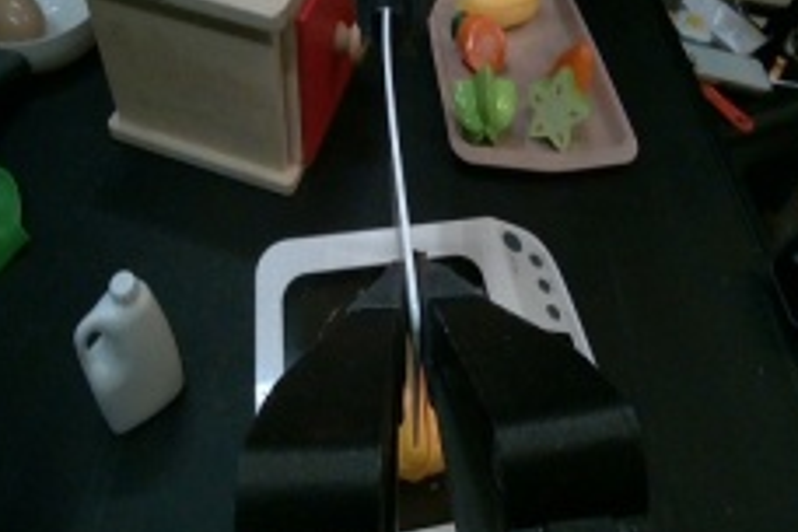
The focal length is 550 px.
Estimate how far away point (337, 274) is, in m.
0.330
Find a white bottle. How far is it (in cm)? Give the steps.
Position in the image: (127, 348)
Edges: (106, 300), (152, 409)
Size in the image = √((152 − 106)² + (409 − 300)²) = 118 px
Real size ≈ 5.6 cm
Depth = focal length × real size / size in the image = 550 × 5.6 / 118 = 26.1 cm
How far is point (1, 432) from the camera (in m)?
0.291
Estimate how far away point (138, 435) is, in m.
0.293
